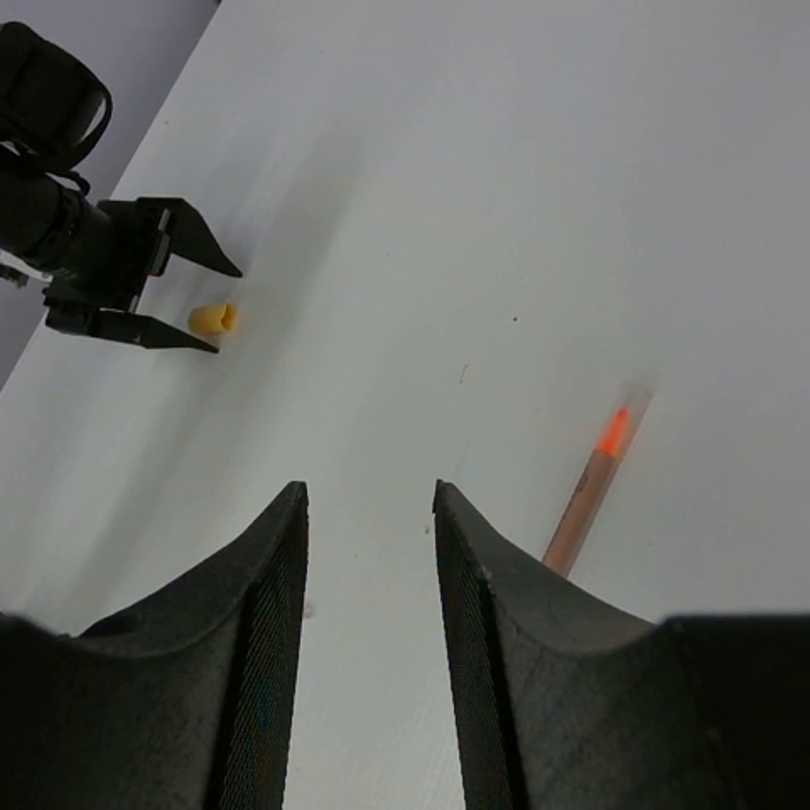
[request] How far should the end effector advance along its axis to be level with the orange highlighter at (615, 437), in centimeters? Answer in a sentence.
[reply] Along the gripper's pointing direction, the orange highlighter at (615, 437) lies ahead of the fingertips by 12.2 centimeters.
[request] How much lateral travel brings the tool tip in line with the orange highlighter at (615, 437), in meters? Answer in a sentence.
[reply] The sideways correction needed to align the end effector with the orange highlighter at (615, 437) is 0.123 meters right.
